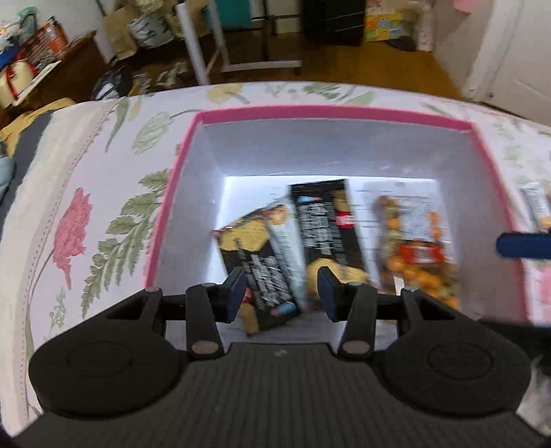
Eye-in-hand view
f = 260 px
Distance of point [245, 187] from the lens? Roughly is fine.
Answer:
31 centimeters
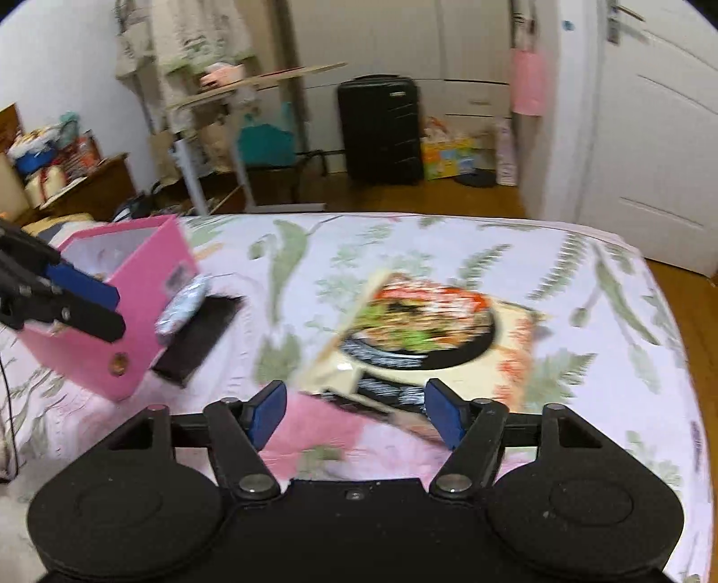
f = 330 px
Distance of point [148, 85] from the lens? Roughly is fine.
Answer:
133 centimeters
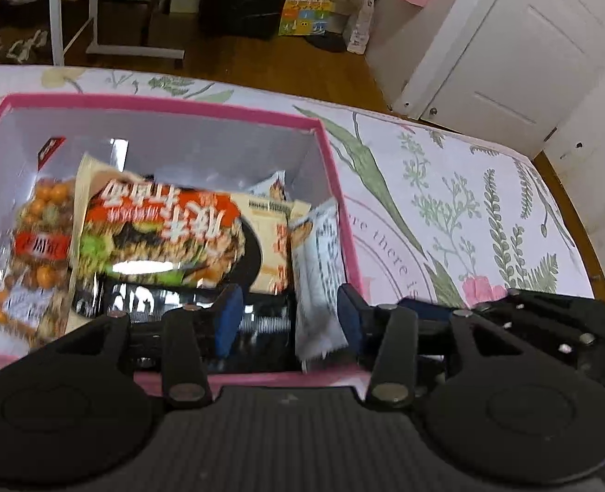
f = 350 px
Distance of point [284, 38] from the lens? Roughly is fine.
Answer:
142 centimeters
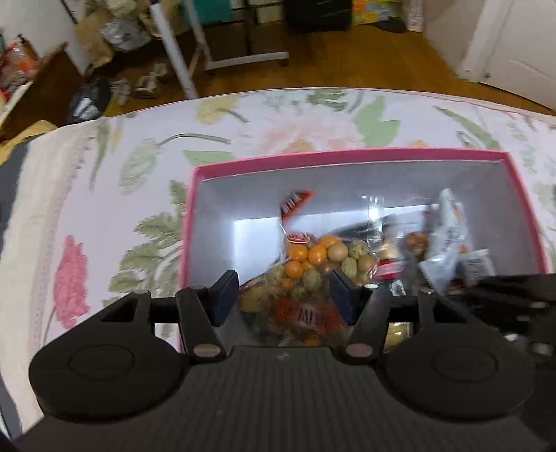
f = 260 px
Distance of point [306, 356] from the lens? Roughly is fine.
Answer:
6 centimeters
